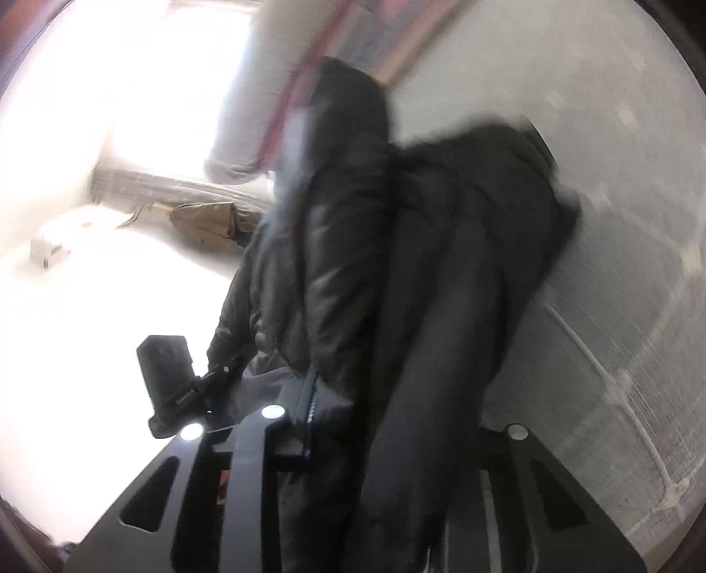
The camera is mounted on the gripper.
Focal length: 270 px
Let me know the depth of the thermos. I don't see any thermos in this image.
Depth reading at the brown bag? approx. 1.87 m
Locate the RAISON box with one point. This image doesn't seem to have a RAISON box in it.
